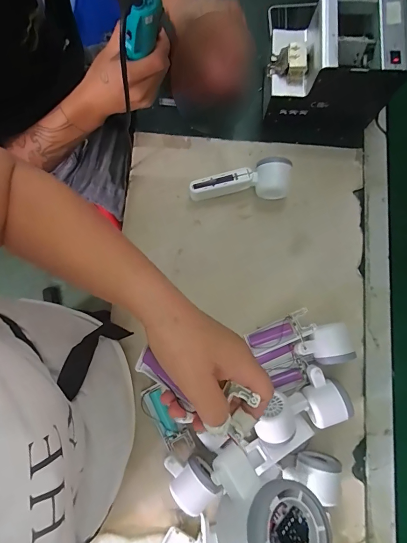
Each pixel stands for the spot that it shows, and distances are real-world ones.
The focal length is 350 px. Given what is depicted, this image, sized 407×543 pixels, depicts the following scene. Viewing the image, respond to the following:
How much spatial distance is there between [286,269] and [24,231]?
0.417 meters

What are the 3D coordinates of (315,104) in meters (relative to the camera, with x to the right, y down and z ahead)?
(0.176, -0.263, 0.551)

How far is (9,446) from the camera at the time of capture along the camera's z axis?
7.31 inches

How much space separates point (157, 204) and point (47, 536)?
46.9 cm

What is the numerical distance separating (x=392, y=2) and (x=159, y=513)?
2.612 ft

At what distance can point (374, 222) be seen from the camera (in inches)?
23.06

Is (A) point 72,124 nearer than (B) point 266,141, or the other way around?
(A) point 72,124

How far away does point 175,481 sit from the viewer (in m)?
0.486

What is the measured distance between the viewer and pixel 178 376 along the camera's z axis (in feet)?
0.797

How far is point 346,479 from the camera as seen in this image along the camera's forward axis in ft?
1.739

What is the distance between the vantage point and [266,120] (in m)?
0.596

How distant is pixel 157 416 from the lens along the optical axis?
0.528 m

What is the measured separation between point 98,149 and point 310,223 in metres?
0.472

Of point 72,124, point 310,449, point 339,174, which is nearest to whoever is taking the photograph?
point 72,124

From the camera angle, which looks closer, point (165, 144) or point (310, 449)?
point (310, 449)

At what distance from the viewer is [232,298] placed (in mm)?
573

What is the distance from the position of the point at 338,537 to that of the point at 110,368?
1.362 feet

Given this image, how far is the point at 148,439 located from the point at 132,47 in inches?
20.82

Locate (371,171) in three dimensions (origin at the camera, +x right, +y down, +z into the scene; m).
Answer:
(0.285, -0.171, 0.602)

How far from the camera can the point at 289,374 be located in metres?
0.542

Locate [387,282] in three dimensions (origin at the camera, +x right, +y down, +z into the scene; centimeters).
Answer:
(29.6, 1.7, 57.9)

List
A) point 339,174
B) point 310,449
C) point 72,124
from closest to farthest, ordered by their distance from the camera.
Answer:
point 72,124
point 310,449
point 339,174
